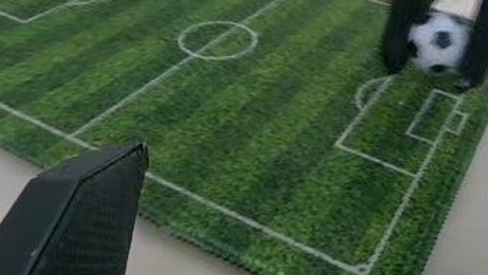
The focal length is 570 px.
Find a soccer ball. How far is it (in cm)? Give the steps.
Location: (438, 42)
Opposite edges: (439, 13), (439, 72)
Span in pixels = 72 - 13 = 59 px
Physical span ~ 2.3 cm
Depth = focal length * physical span / span in pixels = 570 * 2.3 / 59 = 22.2 cm
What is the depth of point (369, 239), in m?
0.163
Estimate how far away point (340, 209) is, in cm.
17.3
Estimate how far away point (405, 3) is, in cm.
22.4
